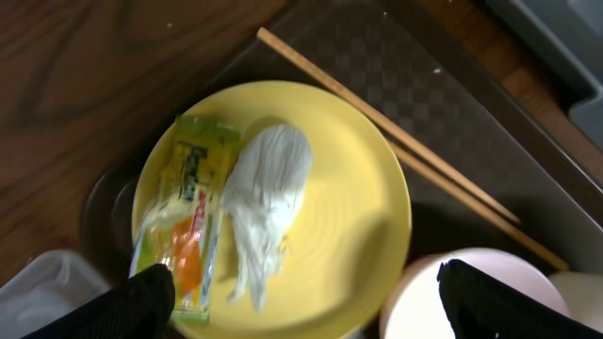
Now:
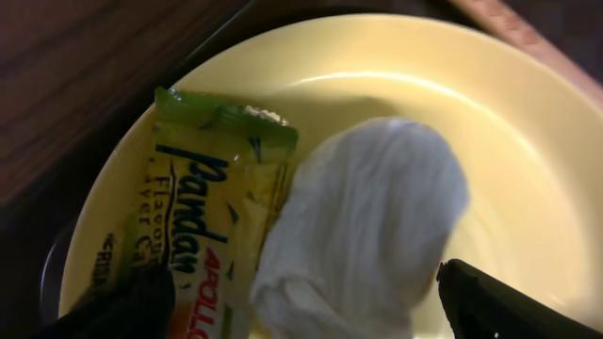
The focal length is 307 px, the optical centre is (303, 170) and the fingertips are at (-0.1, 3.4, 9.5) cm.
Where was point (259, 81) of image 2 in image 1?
[222, 111]
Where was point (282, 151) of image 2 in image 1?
[233, 142]
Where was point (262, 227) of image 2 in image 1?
[224, 176]
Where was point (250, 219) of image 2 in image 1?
[219, 174]
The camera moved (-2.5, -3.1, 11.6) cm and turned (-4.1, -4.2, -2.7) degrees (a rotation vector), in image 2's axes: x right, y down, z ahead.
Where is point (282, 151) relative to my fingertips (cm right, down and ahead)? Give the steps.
In image 1: (233, 142)
Lens distortion: small
Corrected for the turn = (233, 142) rotated by (4.1, 4.2, 2.7) degrees = (258, 117)
Parallax in y = 117 - 151 = -34 px
Pixels from centre = 117 - 170 = -53 px
Depth = (focal length * move down - pixels from centre * move ahead) / parallax = (307 * (-3.1) - (-53) * 11.6) / (-34) = (-951.7 - (-614.8)) / (-34) = -336.9 / (-34) = 9.9 cm
Right of the camera = (x - centre x) * depth / focal length = (282 - 303) * 9.9 / 307 = -0.7 cm
Down from the camera = (y - centre y) * depth / focal length = (151 - 170) * 9.9 / 307 = -0.6 cm
From the fingertips = (right, down, depth) - fingertips = (-0.7, -0.6, 9.9) - (-0.1, 3.4, 9.5) = (-0.6, -4.0, 0.4) cm
If I closed now, would that point be between the fingertips? no
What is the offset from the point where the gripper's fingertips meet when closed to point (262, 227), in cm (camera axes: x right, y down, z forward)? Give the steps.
In image 1: (224, 176)
Lens distortion: small
Corrected for the turn = (224, 176) rotated by (4.1, 4.2, 2.7) degrees = (248, 151)
Parallax in y = 151 - 227 = -76 px
Pixels from centre = 151 - 170 = -19 px
Depth = (focal length * move down - pixels from centre * move ahead) / parallax = (307 * (-3.1) - (-19) * 11.6) / (-76) = (-951.7 - (-220.4)) / (-76) = -731.3 / (-76) = 9.6 cm
Right of the camera = (x - centre x) * depth / focal length = (262 - 303) * 9.6 / 307 = -1.3 cm
Down from the camera = (y - centre y) * depth / focal length = (227 - 170) * 9.6 / 307 = 1.8 cm
From the fingertips = (right, down, depth) - fingertips = (-1.3, 1.8, 9.6) - (-0.1, 3.4, 9.5) = (-1.2, -1.6, 0.1) cm
If I closed now, would that point be between the fingertips? maybe
